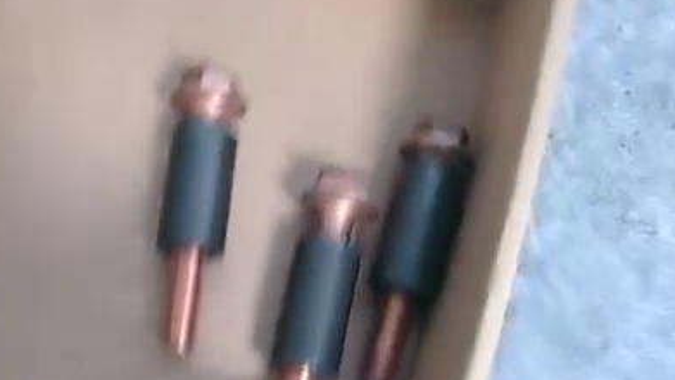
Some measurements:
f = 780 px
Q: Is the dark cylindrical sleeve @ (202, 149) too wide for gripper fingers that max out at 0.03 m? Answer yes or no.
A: No
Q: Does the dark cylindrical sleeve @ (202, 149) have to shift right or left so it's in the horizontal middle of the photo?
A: right
